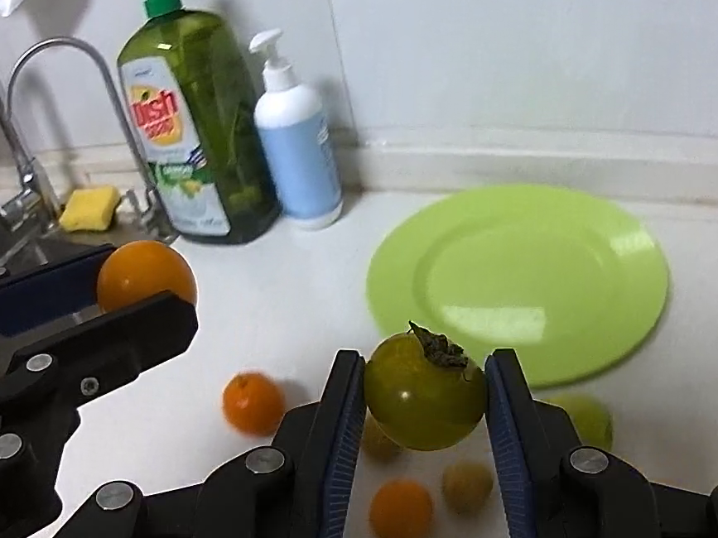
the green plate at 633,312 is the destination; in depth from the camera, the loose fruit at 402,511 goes farther
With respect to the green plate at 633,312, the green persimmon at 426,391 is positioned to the left in the frame.
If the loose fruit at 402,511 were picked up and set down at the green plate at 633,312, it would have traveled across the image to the right.
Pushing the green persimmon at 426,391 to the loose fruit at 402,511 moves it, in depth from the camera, farther
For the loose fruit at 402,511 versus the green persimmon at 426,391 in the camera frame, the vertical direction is down.
